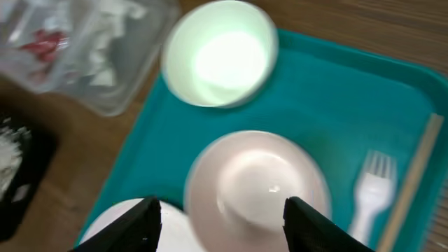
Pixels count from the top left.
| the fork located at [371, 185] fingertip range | 18 cm |
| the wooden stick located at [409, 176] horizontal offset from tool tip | 17 cm to the right |
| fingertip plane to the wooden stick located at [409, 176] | 9 cm |
